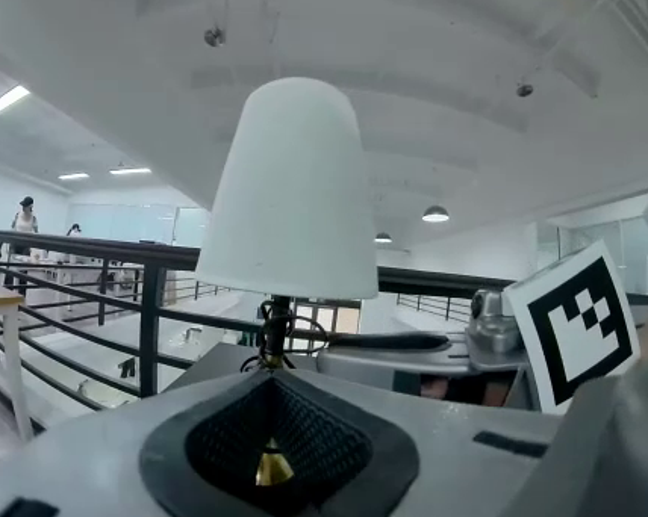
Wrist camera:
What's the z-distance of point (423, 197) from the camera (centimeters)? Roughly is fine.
615cm

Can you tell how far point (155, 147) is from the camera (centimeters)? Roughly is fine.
238cm

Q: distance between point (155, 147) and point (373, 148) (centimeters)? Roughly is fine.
394cm

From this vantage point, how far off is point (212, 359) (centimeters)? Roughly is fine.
48cm

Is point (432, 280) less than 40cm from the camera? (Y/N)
N

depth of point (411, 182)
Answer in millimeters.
5523mm

